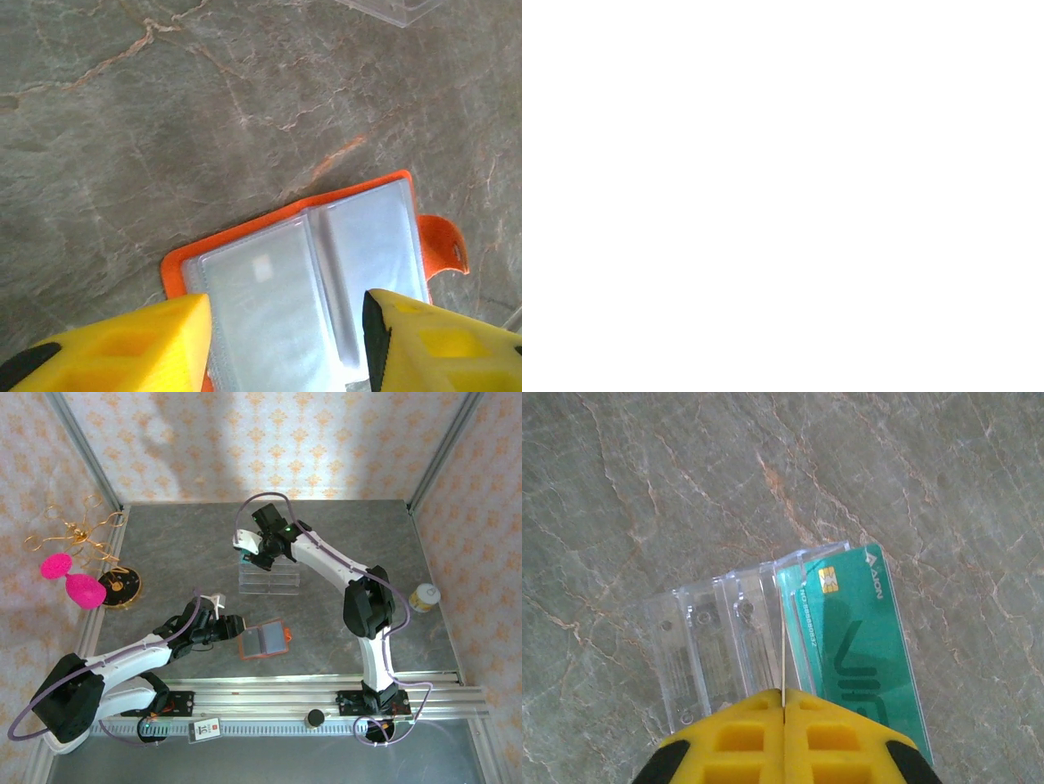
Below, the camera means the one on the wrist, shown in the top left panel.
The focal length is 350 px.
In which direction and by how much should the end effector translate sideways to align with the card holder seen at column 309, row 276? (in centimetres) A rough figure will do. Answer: right: 1 cm
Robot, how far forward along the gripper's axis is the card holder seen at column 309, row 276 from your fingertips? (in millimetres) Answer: 58 mm
